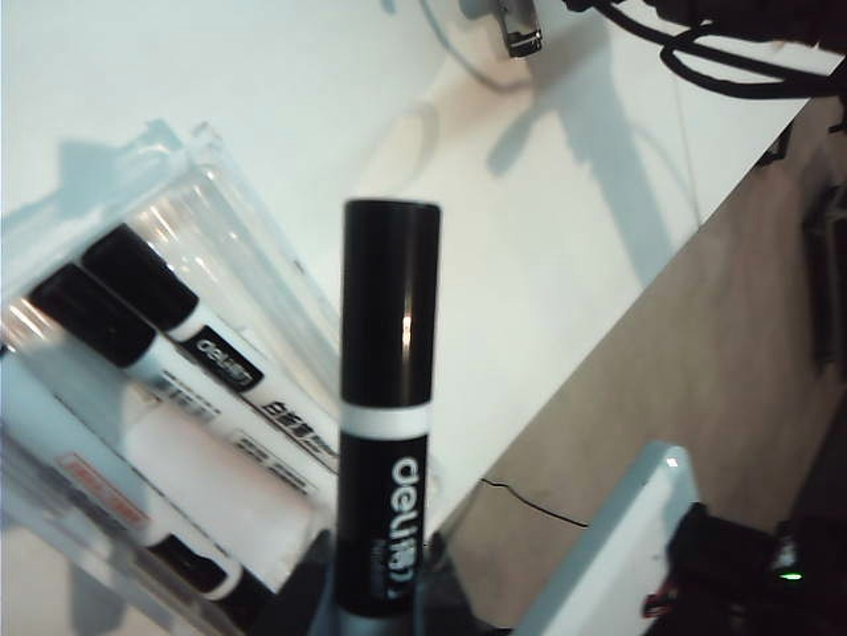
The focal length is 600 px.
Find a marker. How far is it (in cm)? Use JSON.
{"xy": [127, 265], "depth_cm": 17.0}
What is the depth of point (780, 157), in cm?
253.1
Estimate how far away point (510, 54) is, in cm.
29.3
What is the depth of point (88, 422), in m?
0.178
